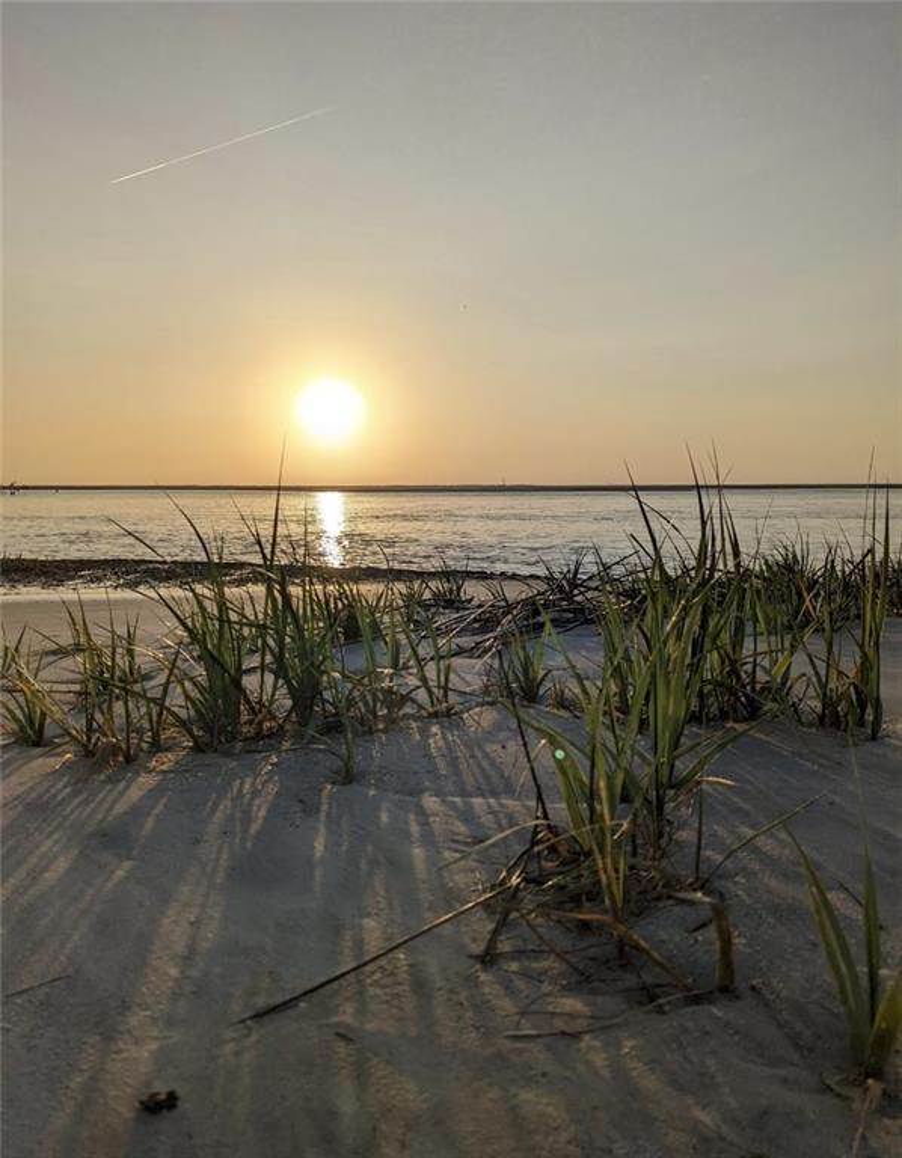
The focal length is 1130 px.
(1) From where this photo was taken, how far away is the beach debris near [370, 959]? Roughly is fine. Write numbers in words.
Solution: one hundred thirty-two centimetres
